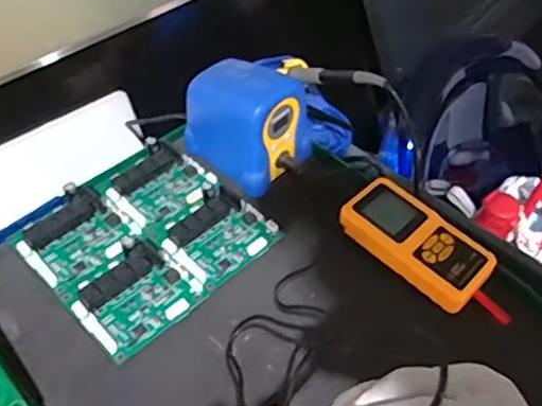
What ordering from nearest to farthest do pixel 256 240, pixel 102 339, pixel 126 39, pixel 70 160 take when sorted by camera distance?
pixel 102 339
pixel 256 240
pixel 70 160
pixel 126 39

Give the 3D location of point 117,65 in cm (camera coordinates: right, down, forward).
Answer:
(-39.7, -36.0, 162.2)

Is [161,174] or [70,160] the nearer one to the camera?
[161,174]

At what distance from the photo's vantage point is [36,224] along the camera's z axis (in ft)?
1.97

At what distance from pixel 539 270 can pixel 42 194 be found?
0.66 metres

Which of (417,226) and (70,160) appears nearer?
(417,226)

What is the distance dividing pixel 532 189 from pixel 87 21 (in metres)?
1.14

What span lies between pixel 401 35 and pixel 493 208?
350 millimetres

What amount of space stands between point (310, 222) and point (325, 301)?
82mm

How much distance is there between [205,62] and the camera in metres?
1.63

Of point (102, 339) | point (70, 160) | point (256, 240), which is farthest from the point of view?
point (70, 160)

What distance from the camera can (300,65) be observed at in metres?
0.68

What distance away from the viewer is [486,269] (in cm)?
54.0

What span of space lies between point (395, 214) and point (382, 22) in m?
0.59

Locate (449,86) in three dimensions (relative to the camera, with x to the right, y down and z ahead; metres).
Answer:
(0.302, -0.197, 1.006)

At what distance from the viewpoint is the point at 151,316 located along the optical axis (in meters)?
0.55

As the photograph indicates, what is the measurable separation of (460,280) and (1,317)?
0.40 meters

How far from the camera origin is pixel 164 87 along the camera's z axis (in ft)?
5.49

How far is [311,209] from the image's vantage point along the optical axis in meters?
0.60

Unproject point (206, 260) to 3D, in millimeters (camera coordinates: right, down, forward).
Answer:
(-59, 52, 581)

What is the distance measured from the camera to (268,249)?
592 millimetres

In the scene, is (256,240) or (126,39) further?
(126,39)

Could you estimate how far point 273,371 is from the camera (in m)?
0.52
